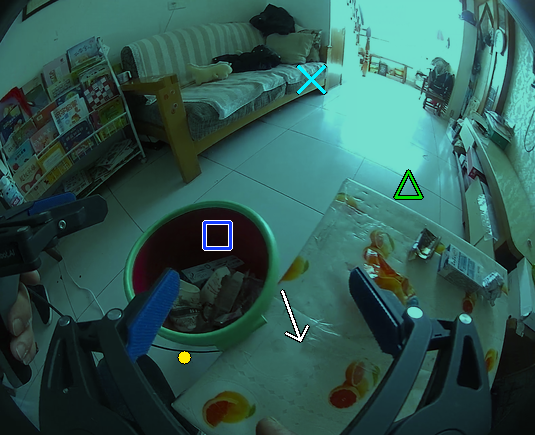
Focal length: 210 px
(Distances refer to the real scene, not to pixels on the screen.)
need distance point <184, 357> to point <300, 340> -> 56.7 cm
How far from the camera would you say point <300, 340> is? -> 24.6 cm
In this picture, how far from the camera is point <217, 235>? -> 41.4 cm
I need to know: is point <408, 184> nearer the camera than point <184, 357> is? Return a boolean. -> false
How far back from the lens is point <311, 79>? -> 155.9 cm
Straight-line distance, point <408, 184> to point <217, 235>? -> 121.1 cm
